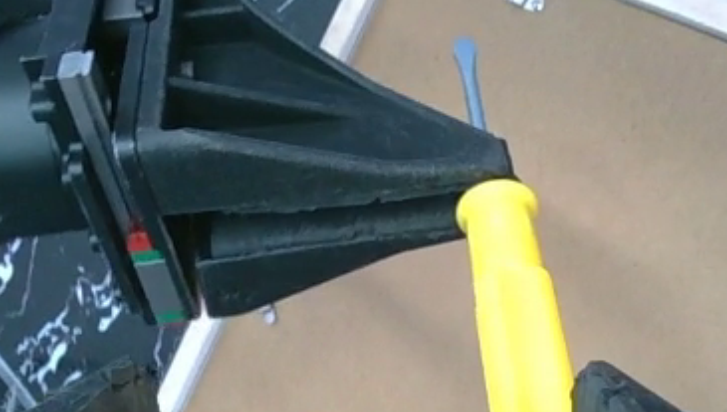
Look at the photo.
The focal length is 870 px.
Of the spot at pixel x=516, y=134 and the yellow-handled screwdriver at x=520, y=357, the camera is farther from the spot at pixel x=516, y=134.
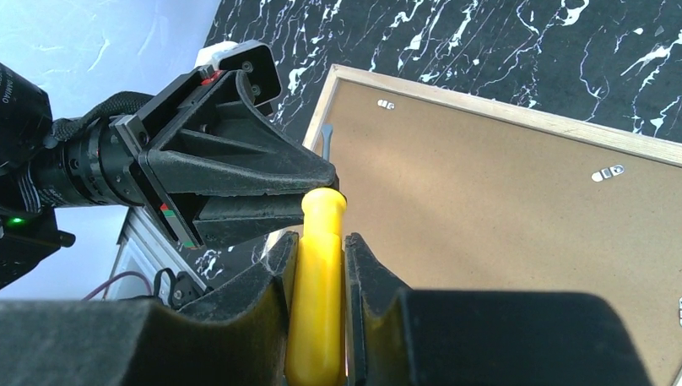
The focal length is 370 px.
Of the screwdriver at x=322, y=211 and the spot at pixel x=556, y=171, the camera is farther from the spot at pixel x=556, y=171.
